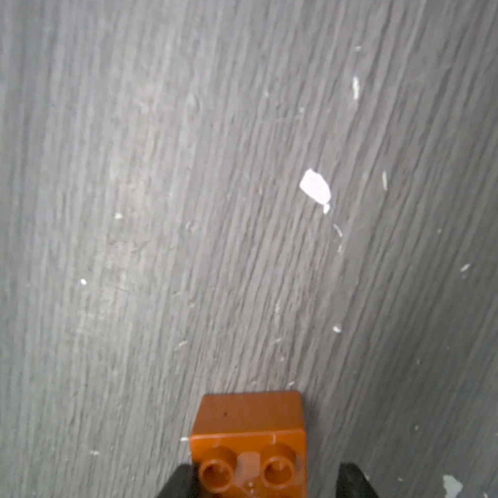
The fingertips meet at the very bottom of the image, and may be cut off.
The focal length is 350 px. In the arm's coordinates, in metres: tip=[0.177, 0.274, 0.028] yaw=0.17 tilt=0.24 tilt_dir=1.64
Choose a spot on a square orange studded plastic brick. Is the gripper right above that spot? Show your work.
Square orange studded plastic brick: at (247, 426)
Spot straight below the gripper: (281, 479)
Error right in the image ≈ -0.009 m
Error up in the image ≈ 0.015 m
Image right, in the arm's axes = (cos(yaw), sin(yaw)) = (cos(0.17), sin(0.17)) = (0.986, 0.169)
Image up, in the arm's axes = (-sin(yaw), cos(yaw)) = (-0.169, 0.986)
Move = error right × image right + error up × image up = -0.009 × (0.986, 0.169) + 0.015 × (-0.169, 0.986) = (-0.011, 0.013) m
Goal = tip + move = (0.177, 0.274) + (-0.011, 0.013) = (0.166, 0.287) m
Distance to move = √((-0.011)² + 0.013²) = 0.017 m
Lined up (within 0.02 m)? 0.017 < 0.02, so yes
